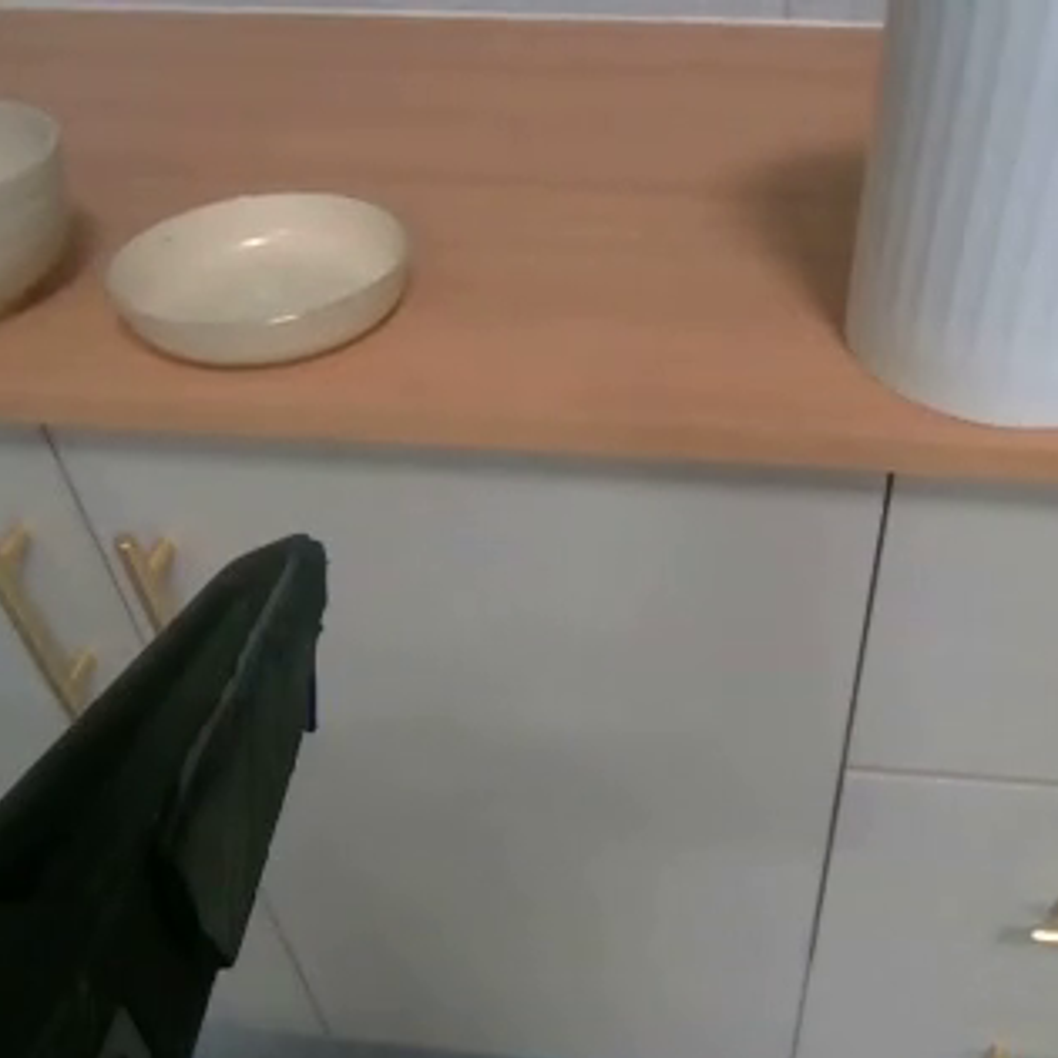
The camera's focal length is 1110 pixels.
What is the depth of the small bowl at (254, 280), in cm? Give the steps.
True span: about 12.5 cm
Opposite edges: (109, 280), (404, 280)
Span in pixels = 404 - 109 = 295 px
Depth = focal length * true span / span in pixels = 1110 * 12.5 / 295 = 47.0 cm
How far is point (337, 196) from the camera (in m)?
0.577
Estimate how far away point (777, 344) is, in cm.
46.0
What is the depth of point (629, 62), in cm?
76.1
